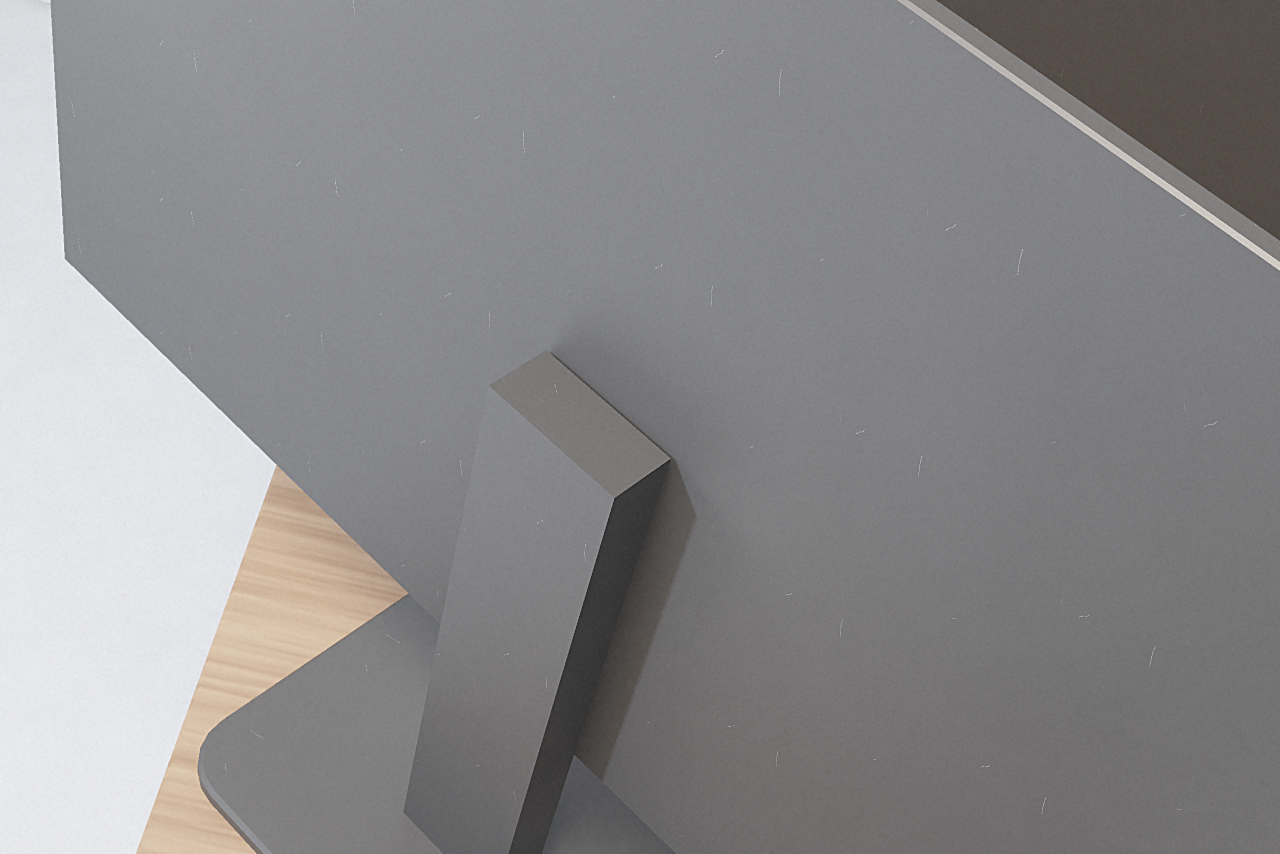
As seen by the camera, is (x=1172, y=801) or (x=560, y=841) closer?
(x=1172, y=801)

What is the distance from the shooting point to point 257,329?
0.712 m

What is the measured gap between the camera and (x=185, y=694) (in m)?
1.760

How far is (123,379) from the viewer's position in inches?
78.45

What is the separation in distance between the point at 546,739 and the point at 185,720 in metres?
0.209

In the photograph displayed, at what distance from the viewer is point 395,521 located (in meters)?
0.708

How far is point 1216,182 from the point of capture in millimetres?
1024

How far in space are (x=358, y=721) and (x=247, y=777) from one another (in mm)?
53

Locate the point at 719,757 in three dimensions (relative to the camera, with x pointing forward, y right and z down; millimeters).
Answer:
(625, 27, 112)

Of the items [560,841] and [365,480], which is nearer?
[365,480]

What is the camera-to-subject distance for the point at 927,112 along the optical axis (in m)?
0.429

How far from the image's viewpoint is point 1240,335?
0.397 metres

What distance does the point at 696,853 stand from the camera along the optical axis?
2.187ft

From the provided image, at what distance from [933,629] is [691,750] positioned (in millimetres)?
147

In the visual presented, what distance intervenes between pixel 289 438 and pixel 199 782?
0.503 feet

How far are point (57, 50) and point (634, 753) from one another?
1.155ft

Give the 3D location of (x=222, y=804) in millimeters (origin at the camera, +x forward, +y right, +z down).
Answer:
(754, -171, 155)

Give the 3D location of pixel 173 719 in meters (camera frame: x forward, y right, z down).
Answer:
(1.740, -0.441, 0.276)

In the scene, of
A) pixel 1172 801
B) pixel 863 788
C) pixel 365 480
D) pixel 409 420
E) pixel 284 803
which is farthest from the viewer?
pixel 284 803

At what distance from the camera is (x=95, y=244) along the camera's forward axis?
0.778 metres

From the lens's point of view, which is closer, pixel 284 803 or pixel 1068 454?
pixel 1068 454

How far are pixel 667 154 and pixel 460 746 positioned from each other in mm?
289

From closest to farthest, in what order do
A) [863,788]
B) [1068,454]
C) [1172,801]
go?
[1068,454] < [1172,801] < [863,788]
